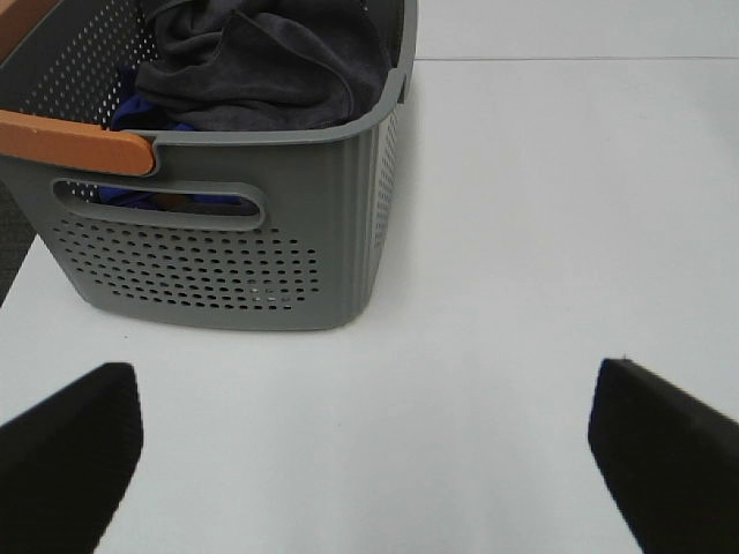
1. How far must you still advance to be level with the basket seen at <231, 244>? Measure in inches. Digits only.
9
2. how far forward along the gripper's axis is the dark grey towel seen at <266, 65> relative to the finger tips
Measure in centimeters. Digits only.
40
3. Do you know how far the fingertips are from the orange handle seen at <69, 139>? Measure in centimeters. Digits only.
24
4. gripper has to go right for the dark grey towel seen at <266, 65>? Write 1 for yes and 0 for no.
0
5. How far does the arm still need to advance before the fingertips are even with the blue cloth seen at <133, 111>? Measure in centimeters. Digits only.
40
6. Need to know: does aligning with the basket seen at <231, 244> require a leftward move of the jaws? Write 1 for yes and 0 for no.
1
